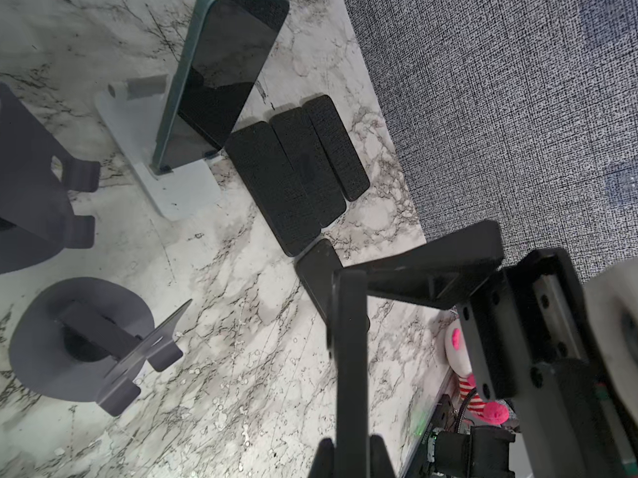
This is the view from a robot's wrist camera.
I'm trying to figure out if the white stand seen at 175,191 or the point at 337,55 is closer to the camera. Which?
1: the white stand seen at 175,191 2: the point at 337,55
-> 1: the white stand seen at 175,191
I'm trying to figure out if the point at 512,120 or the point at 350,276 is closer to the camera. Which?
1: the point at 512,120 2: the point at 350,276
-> 2: the point at 350,276
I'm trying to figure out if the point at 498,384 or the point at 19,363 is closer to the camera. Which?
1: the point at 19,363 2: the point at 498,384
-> 2: the point at 498,384
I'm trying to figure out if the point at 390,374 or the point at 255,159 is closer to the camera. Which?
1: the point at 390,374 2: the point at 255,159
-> 2: the point at 255,159
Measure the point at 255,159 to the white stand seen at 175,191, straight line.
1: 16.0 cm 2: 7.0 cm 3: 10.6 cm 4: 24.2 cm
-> 3: 10.6 cm
